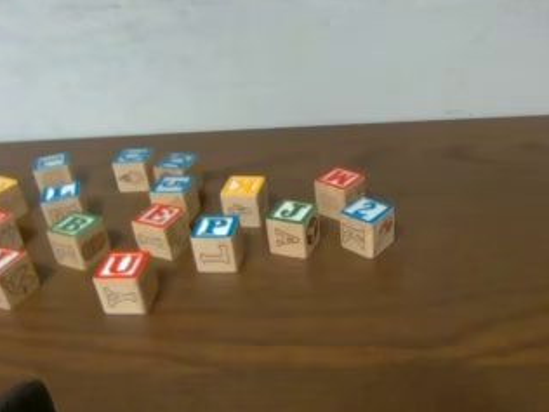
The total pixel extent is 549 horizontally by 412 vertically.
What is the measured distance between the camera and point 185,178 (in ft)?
1.571

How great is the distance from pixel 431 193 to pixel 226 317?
0.211m

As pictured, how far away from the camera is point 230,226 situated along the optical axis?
1.330ft

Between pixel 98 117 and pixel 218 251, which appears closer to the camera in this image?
pixel 218 251

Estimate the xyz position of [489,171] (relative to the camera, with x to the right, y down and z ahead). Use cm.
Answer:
(19.5, -3.2, 49.5)

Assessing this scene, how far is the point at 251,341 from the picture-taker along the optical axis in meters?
0.348

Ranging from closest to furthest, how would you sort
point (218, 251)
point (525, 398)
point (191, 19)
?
point (525, 398) < point (218, 251) < point (191, 19)

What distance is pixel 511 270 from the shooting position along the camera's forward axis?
0.374 m

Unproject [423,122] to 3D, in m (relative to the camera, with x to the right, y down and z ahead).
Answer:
(0.162, -0.091, 0.601)

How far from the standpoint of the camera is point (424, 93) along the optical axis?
1.943ft

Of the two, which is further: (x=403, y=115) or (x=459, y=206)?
(x=403, y=115)

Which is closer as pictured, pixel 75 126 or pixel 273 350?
pixel 273 350

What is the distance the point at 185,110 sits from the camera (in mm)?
634

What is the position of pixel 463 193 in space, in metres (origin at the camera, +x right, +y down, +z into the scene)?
(0.161, -0.010, 0.467)

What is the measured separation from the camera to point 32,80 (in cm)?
63.6

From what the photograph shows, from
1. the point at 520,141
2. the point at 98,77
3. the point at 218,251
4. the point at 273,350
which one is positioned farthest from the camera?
the point at 98,77

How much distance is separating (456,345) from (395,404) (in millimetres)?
57

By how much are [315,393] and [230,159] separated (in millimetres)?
312

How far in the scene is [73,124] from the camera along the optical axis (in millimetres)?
657

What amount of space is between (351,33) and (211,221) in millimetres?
274

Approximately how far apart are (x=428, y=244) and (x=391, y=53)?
0.812ft

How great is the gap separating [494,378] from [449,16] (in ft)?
1.255

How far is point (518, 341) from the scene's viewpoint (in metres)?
0.319
